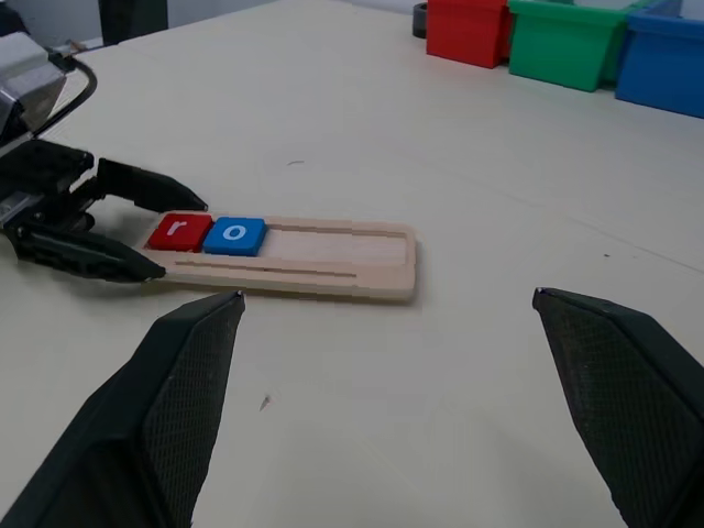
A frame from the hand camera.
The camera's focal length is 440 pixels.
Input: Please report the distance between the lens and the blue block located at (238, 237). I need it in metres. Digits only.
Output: 0.264
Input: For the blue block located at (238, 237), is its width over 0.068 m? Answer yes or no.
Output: No.
